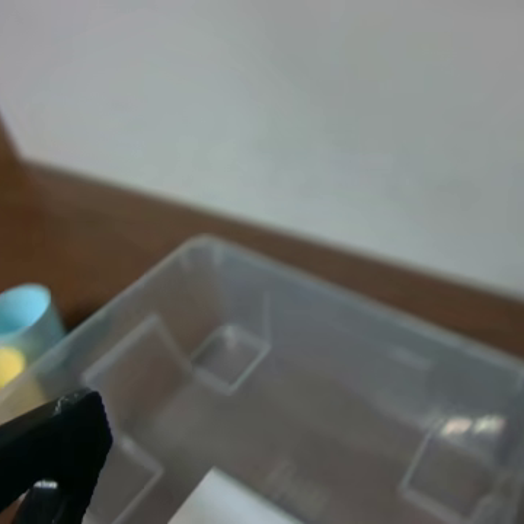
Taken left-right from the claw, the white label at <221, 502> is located 0.097 m left.
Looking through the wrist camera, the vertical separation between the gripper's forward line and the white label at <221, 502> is 0.311 m down.
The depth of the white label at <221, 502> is 0.432 m.
